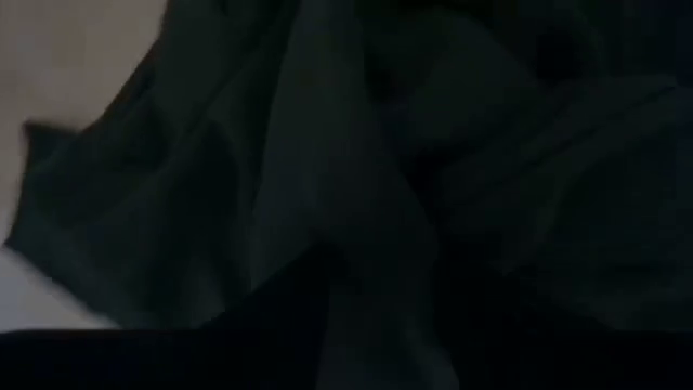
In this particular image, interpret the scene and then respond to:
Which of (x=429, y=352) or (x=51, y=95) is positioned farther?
(x=51, y=95)

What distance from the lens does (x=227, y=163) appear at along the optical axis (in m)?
0.16

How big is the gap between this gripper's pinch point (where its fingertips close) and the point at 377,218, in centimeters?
1.6

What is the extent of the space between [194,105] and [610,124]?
6.11 inches

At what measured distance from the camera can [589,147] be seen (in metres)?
0.11

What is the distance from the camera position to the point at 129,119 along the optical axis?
0.566ft

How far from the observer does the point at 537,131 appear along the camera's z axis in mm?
107

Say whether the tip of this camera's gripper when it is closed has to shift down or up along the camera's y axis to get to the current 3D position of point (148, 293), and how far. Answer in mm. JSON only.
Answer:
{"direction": "down", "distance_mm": 35}

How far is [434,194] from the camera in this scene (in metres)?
0.11

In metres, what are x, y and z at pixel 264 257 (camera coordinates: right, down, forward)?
(-0.028, 0.020, 0.117)

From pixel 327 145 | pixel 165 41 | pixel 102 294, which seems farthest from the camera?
pixel 102 294

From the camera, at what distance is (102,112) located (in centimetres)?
20.8

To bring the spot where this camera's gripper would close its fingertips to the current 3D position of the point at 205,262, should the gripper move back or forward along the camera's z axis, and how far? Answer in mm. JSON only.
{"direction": "forward", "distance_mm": 75}

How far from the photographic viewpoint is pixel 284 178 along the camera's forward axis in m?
0.11

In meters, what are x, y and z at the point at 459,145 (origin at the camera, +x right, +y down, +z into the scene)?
(0.035, -0.016, 0.110)

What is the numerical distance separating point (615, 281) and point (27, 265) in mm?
312

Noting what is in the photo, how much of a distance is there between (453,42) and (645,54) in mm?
65

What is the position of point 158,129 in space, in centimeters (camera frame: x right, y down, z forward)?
(-9.2, -3.3, 16.9)

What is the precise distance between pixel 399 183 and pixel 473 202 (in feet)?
0.09

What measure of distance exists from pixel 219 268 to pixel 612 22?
194 millimetres

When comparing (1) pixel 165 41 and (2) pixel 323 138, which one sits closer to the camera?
(2) pixel 323 138

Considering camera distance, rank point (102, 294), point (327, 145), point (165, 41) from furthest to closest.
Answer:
point (102, 294), point (165, 41), point (327, 145)

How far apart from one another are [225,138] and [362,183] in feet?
0.26

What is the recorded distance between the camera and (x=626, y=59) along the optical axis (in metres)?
0.12

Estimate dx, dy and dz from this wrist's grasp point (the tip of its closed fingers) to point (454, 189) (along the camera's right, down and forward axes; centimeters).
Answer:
(2.3, -2.2, 0.1)

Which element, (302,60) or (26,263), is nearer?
(302,60)

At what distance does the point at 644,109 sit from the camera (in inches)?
4.02
